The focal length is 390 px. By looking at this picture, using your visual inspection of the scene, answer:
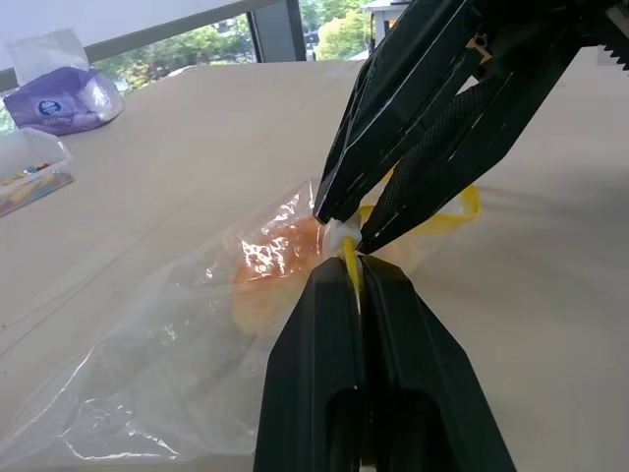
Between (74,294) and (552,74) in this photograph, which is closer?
(552,74)

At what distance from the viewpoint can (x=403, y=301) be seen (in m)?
0.07

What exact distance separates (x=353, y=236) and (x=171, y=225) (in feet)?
0.70

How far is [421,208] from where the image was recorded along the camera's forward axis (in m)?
0.10

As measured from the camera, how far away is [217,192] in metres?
0.30

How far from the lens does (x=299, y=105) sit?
0.43 m

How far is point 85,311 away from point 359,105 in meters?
0.21

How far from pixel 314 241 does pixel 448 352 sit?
76mm

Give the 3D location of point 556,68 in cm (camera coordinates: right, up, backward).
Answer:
(6.5, 4.6, -10.3)

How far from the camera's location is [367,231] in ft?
0.35

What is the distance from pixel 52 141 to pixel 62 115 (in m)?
0.10

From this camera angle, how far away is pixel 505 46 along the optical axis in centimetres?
9.8

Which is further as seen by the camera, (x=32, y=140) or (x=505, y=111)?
(x=32, y=140)

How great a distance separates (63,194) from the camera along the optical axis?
0.35 meters

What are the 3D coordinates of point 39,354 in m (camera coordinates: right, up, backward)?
(-0.143, -0.060, -0.200)

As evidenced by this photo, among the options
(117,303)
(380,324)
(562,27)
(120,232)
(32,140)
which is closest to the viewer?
(380,324)

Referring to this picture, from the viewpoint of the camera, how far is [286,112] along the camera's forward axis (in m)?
0.42
